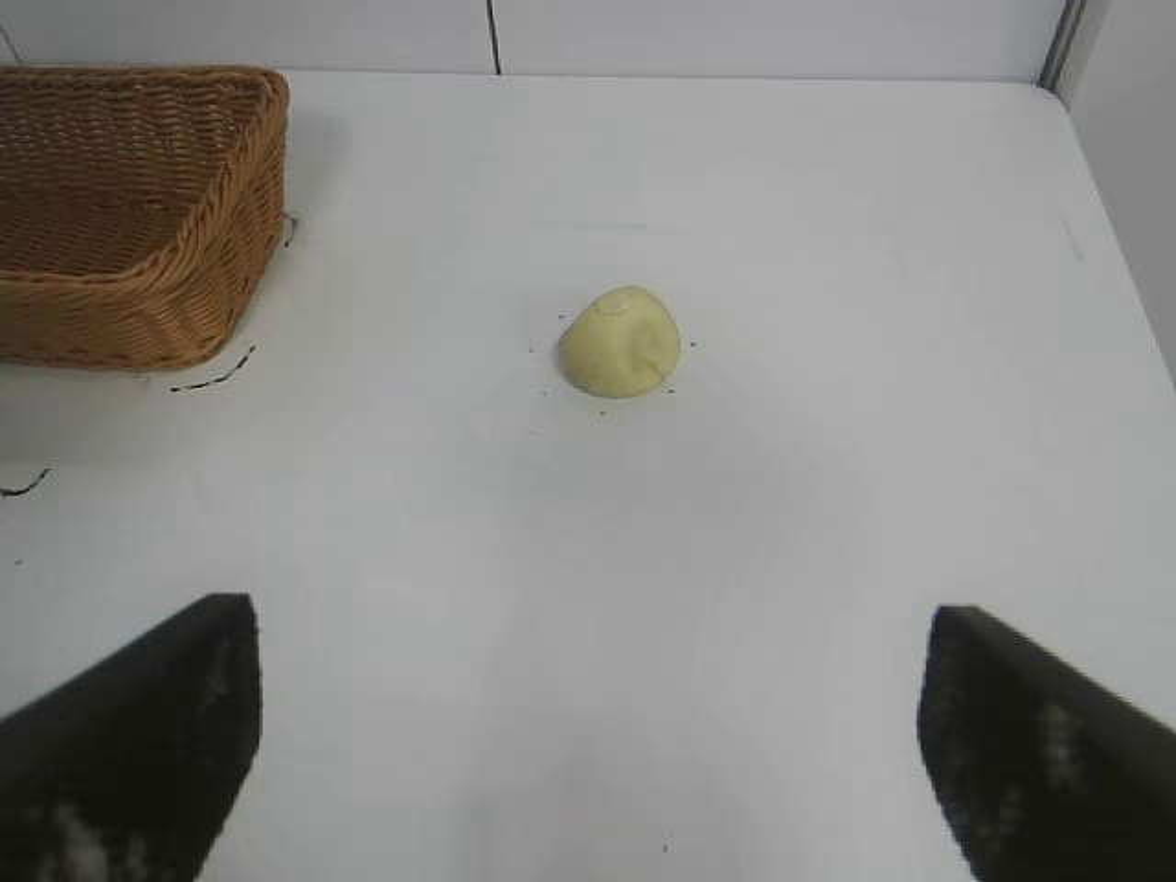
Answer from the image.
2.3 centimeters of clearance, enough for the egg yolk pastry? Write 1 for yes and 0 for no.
0
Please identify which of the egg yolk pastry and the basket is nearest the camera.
The egg yolk pastry, it seems.
